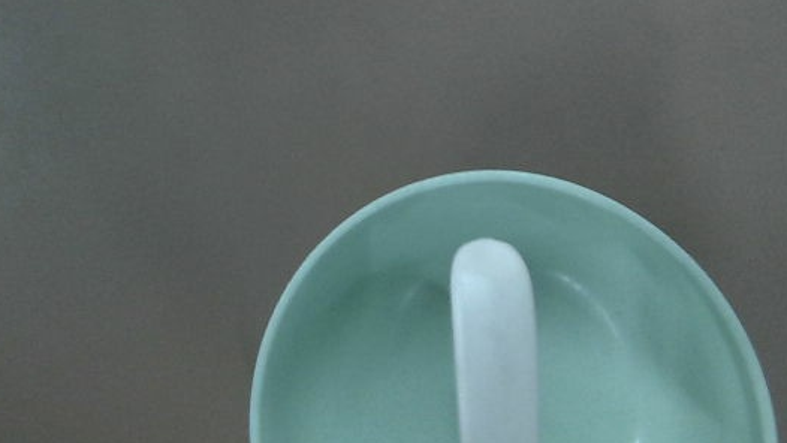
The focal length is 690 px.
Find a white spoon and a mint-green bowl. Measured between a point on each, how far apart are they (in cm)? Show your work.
White spoon: pixel (492, 364), depth: about 12.7 cm
Mint-green bowl: pixel (347, 364), depth: about 22.1 cm
Gap in the image plane: about 5.1 cm
Depth gap = 22.1 - 12.7 = 9.4 cm
Total distance = sqrt(gap in the image plane^2 + depth gap^2) = sqrt(5.1^2 + 9.4^2) = 10.7 cm
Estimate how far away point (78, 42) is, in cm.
28.3
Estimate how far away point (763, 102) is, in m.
0.223
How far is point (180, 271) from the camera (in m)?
0.262
